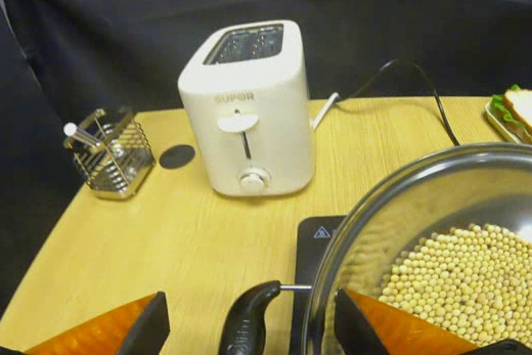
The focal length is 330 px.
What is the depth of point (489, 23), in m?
0.427
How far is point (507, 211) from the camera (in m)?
0.196
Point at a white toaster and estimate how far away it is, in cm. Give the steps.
Pixel: (248, 106)
Opposite edges: (189, 119), (308, 103)
Span in the image = sqrt((308 - 189)^2 + (119 - 103)^2) = 120 px
Actual span ≈ 10.8 cm
Depth = focal length * actual span / span in the image = 330 * 10.8 / 120 = 29.7 cm
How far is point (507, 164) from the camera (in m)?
0.186
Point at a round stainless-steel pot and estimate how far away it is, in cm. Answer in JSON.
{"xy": [525, 217], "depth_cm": 18.9}
